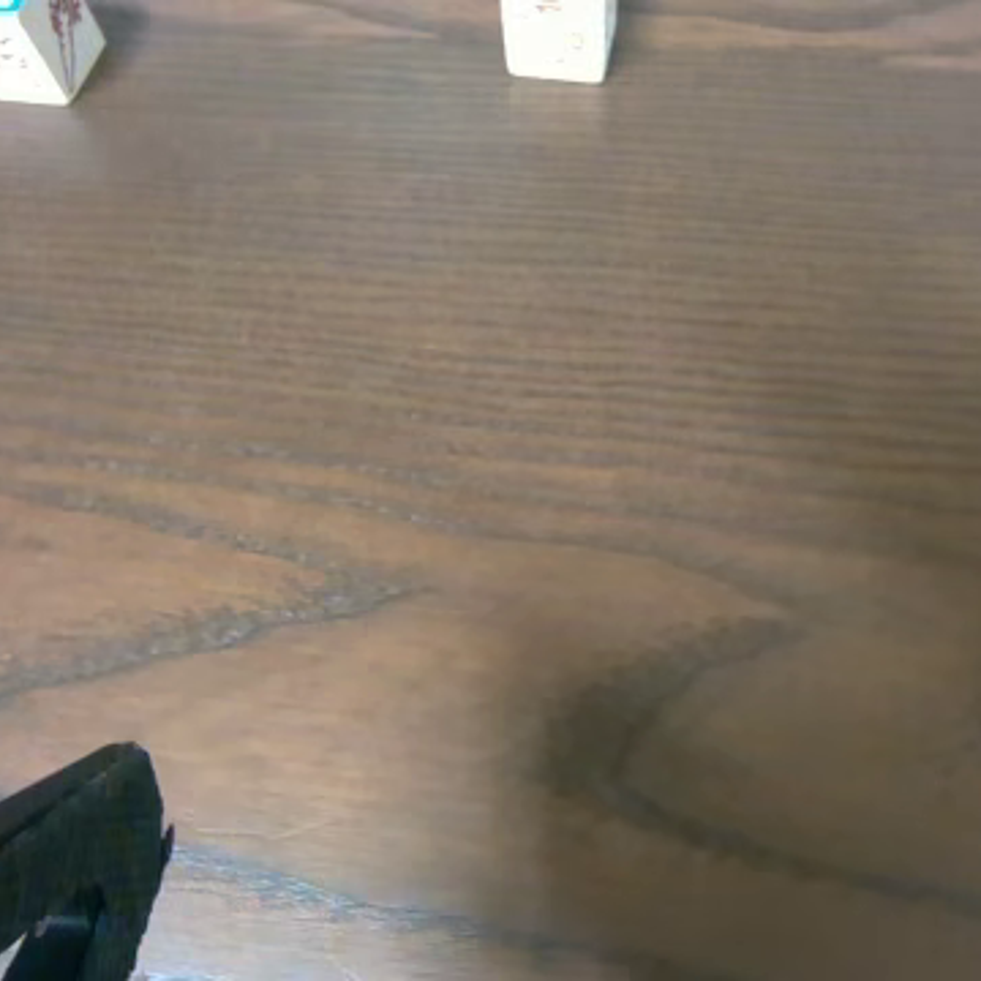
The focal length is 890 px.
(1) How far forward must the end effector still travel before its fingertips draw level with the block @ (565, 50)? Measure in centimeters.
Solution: About 21.4 cm
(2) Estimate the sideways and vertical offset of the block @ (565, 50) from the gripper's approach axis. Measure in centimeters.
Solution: 0.5 cm to the left, then 8.0 cm up
